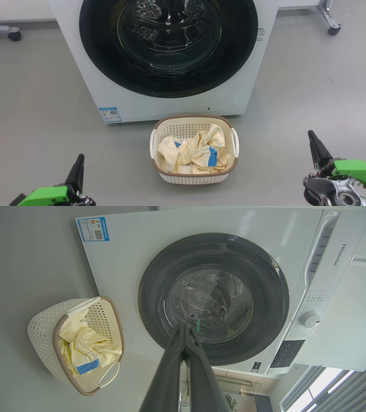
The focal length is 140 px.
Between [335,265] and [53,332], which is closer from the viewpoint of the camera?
[53,332]

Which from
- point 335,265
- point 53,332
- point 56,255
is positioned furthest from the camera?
point 56,255

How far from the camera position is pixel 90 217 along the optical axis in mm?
397

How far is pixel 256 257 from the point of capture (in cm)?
36.6

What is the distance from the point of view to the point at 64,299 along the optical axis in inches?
18.84

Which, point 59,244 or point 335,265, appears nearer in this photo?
point 335,265

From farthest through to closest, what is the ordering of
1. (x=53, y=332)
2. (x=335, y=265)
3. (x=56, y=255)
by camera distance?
(x=56, y=255)
(x=335, y=265)
(x=53, y=332)

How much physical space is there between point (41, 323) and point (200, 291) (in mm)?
457

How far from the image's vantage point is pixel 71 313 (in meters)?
0.33

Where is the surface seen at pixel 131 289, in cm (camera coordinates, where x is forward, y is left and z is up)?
(50.0, 18.1, 6.9)

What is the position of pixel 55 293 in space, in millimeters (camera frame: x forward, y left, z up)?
(445, 412, 51)

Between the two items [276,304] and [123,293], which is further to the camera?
[123,293]

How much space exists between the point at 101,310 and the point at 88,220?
0.28m

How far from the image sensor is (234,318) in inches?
19.98

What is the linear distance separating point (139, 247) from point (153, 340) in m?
0.38

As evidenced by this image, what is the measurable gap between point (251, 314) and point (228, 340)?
0.13 m

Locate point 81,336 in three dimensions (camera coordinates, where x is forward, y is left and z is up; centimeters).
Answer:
(45.6, 33.1, -8.9)

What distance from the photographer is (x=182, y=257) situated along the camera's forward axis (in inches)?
15.86

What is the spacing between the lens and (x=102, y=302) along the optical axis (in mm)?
475

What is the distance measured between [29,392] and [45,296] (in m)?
0.29

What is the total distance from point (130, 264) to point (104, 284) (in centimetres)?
13.9

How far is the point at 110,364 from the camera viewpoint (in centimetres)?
53.4

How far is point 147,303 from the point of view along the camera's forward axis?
1.598 feet
